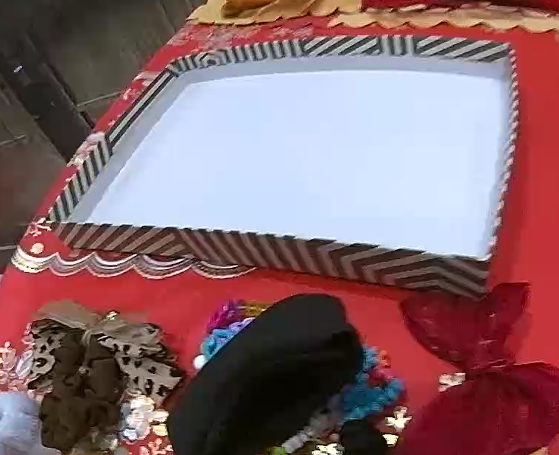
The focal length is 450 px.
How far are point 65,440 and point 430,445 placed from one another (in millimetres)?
189

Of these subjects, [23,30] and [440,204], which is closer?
[440,204]

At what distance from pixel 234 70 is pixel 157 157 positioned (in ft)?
0.406

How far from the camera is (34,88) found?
3.744 feet

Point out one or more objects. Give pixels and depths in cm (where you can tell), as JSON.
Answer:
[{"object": "dark red lace bow", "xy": [487, 395]}, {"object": "black fabric headband", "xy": [258, 391], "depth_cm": 18.4}]

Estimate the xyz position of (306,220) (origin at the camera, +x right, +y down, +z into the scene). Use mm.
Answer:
(17, -4, 292)

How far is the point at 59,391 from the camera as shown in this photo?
23.4cm

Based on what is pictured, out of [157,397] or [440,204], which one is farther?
[440,204]

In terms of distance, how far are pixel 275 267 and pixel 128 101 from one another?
1.081ft

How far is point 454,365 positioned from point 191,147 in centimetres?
28.7

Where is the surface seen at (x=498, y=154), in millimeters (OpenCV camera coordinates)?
(144, -56, 281)

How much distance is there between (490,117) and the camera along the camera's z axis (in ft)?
1.022

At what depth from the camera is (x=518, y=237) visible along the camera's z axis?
242mm

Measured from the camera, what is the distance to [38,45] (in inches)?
40.73

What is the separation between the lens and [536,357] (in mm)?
193

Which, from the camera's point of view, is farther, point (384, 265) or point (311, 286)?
point (311, 286)

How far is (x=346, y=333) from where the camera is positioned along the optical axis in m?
0.175

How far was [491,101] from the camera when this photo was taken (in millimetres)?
324
